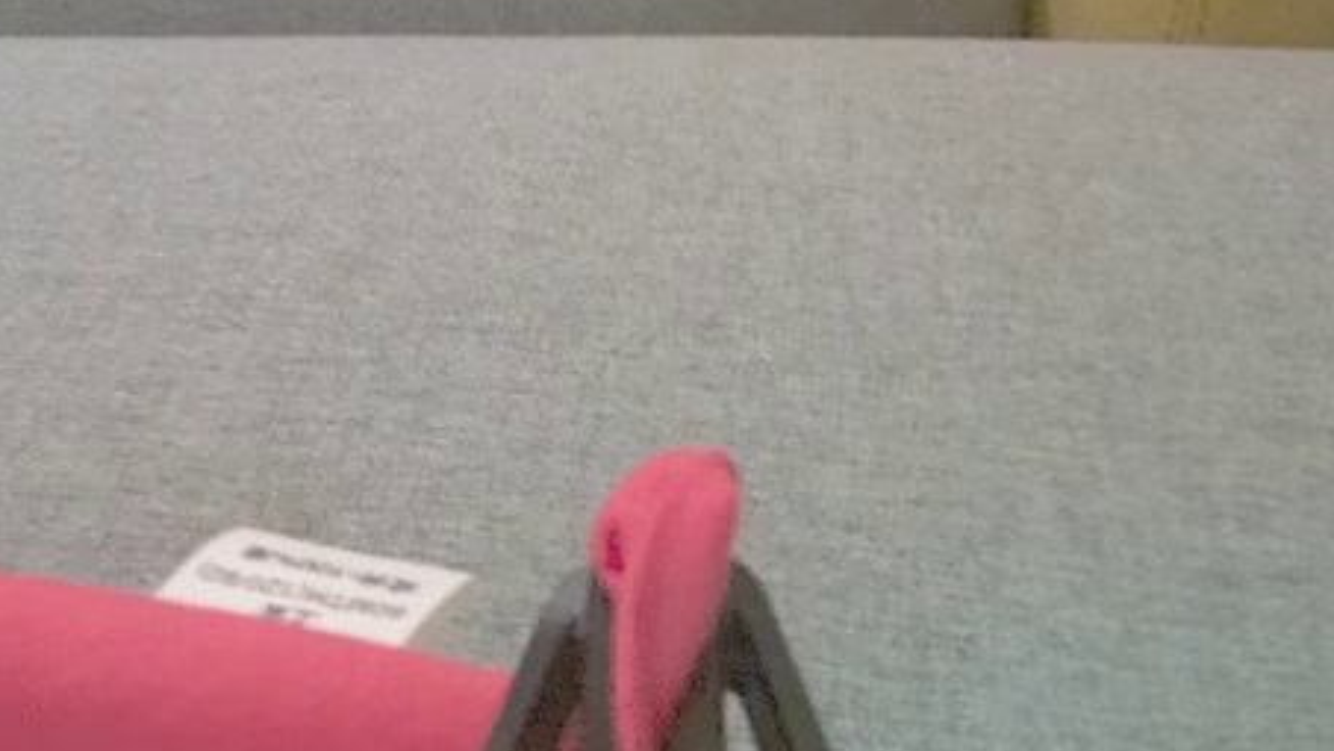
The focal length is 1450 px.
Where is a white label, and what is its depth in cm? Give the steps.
Position in the image: (325, 584)
Endpoints: (187, 559), (433, 609)
Apparent span = √((433 − 187)² + (609 − 559)²) = 251 px
Physical span ≈ 3.1 cm
Depth = focal length × physical span ÷ apparent span = 1450 × 3.1 ÷ 251 = 17.9 cm
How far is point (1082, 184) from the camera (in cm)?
22.8
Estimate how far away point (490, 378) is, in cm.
19.6
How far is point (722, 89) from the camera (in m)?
0.259
